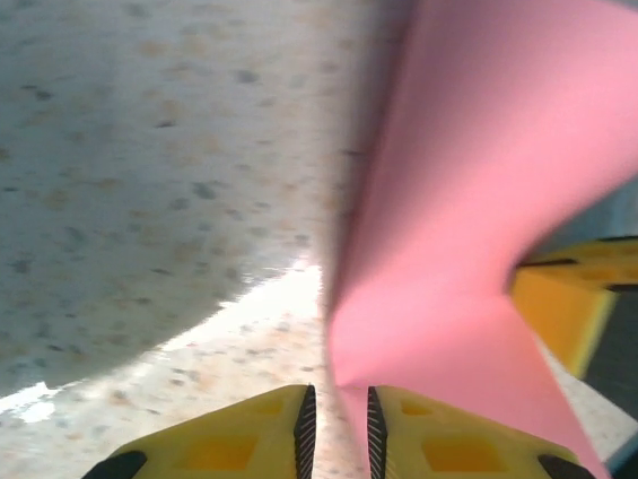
distance camera to point (551, 225) ... 17.2 centimeters
point (329, 460)-to-point (578, 206) depth gap ... 3.2 centimeters
point-to-point distance point (256, 24)–point (551, 225) ... 13.8 centimeters
